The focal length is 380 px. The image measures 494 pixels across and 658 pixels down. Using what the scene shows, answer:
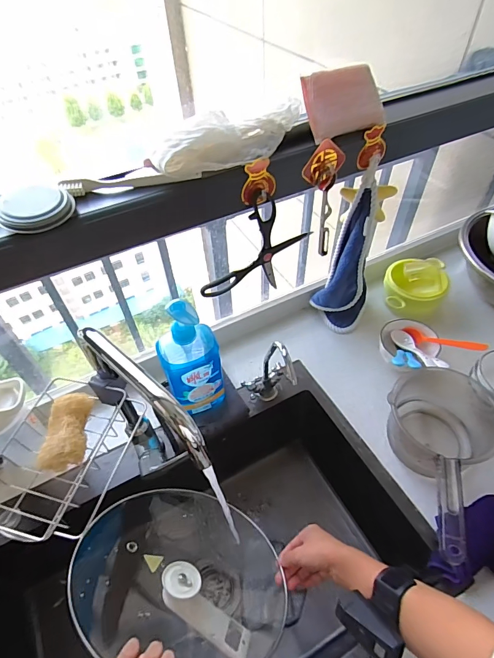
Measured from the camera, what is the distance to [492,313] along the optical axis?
0.804 meters

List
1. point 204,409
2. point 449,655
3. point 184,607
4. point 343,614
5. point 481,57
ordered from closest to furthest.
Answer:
point 449,655, point 343,614, point 184,607, point 204,409, point 481,57

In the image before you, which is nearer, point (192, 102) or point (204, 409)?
point (204, 409)

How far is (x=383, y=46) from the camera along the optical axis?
1.122 m

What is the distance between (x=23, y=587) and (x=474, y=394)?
2.782 ft

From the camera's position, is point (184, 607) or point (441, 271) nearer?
point (184, 607)

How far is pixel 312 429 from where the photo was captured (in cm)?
78.0

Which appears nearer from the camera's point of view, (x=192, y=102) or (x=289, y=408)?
(x=289, y=408)

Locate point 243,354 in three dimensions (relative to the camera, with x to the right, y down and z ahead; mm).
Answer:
(-8, 54, 787)

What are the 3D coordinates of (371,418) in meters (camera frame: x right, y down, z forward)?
(0.225, 0.162, 0.680)

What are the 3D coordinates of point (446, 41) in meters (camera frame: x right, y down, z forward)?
(0.501, -0.722, 0.957)

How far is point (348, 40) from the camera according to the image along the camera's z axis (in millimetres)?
1219

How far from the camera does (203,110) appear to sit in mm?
2421

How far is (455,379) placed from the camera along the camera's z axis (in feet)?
2.229

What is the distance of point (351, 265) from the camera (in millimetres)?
706

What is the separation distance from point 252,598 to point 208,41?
255.0 cm

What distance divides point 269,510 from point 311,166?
648mm

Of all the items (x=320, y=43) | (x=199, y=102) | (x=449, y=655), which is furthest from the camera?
(x=199, y=102)

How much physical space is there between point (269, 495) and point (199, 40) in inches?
95.31

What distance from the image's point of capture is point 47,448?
44.4 centimetres

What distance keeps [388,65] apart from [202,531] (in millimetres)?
1324

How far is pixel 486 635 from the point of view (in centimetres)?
33.3

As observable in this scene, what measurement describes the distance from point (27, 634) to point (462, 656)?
2.194 feet
